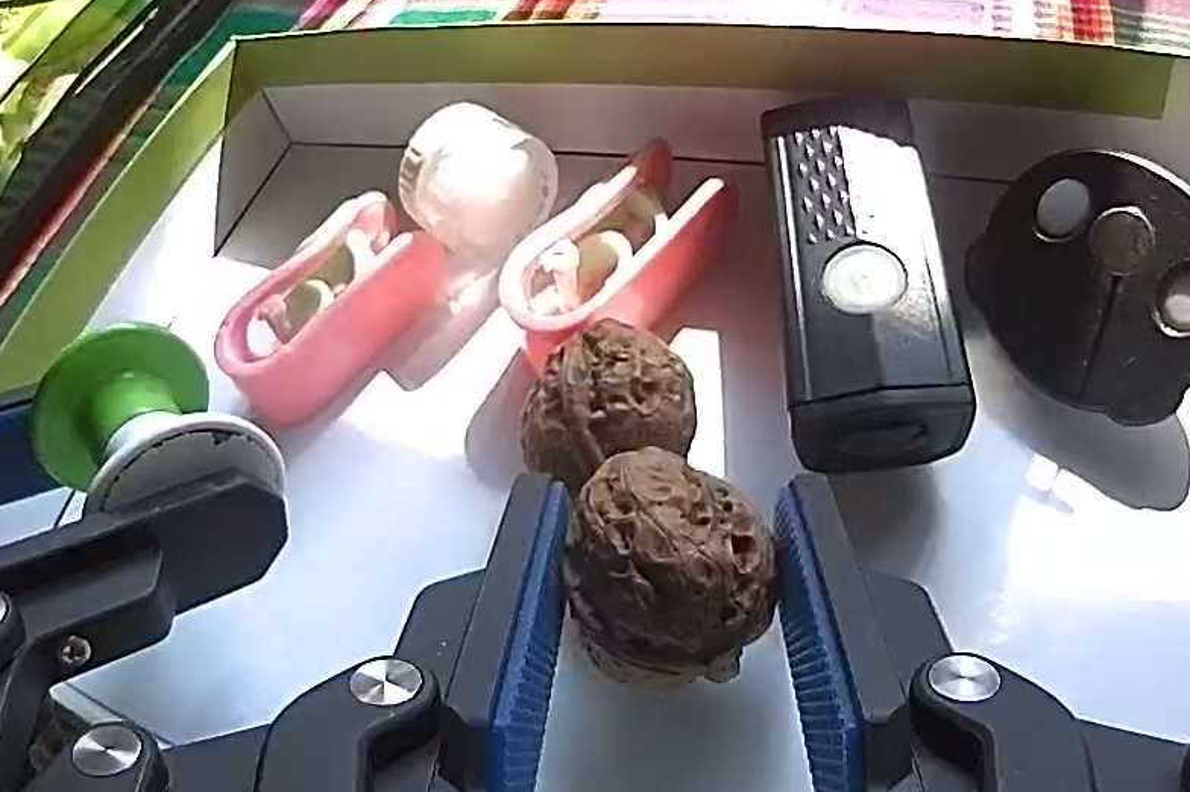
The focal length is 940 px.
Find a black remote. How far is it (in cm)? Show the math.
Pixel: (875, 342)
Edge pixels: (783, 290), (944, 274)
Apparent span = √((944 - 783)² + (290 - 274)²) = 162 px
Actual span ≈ 2.5 cm
Depth = focal length × actual span / apparent span = 940 × 2.5 / 162 = 14.5 cm
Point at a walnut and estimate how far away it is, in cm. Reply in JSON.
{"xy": [671, 568], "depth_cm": 10.3}
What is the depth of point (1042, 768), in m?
0.07
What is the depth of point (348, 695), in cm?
7.6
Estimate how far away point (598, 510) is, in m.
0.11
